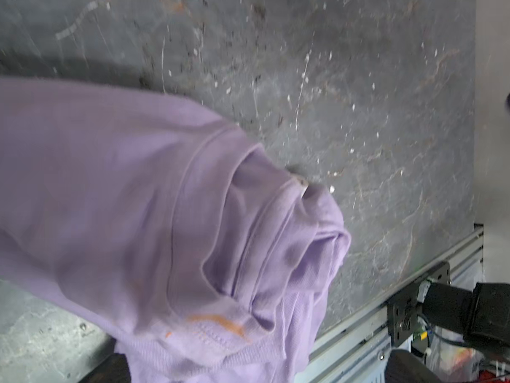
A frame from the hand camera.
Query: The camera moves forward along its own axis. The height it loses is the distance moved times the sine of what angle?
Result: 54°
